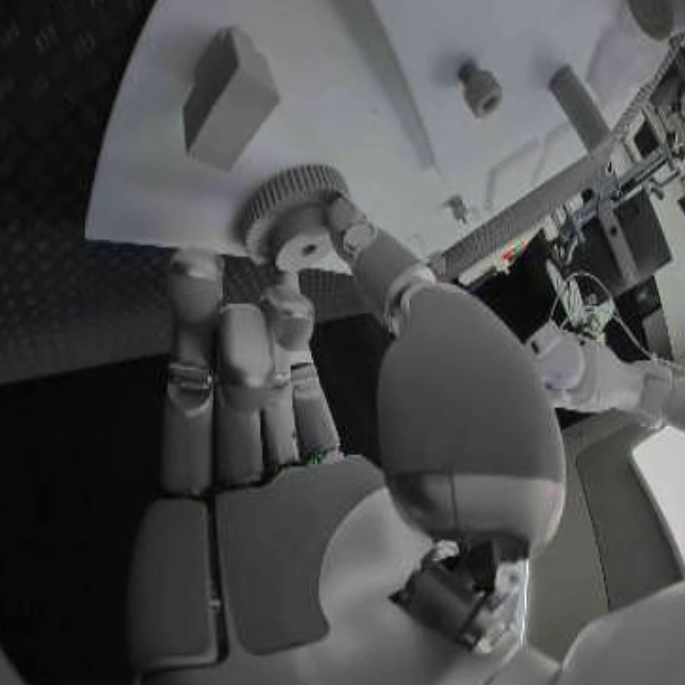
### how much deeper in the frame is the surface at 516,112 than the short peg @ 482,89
0.04 m

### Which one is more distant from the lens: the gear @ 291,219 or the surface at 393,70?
the gear @ 291,219

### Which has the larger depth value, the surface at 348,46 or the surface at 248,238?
the surface at 248,238

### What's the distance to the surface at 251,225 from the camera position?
0.10 m

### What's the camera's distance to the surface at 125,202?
0.07 m

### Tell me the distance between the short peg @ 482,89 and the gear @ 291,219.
0.09 m

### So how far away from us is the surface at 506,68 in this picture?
0.07 m

